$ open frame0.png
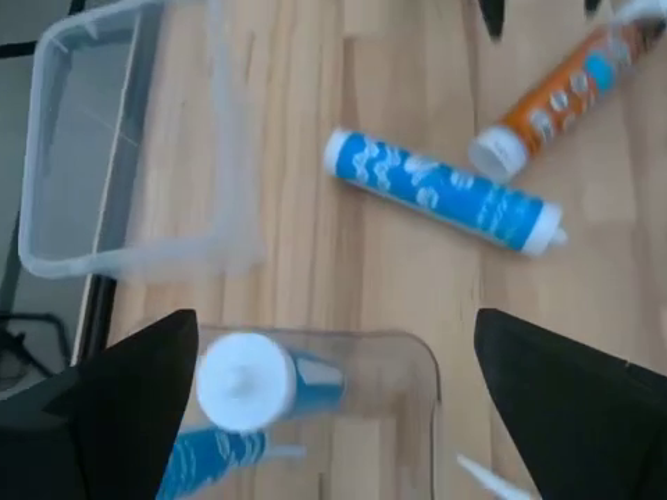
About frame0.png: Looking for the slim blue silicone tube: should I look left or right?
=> Right
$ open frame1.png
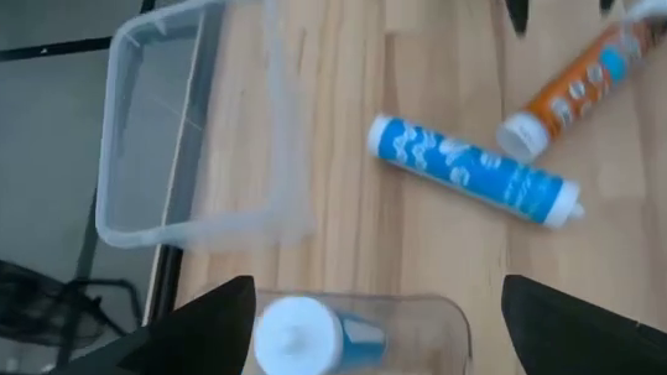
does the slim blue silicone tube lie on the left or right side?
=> Right
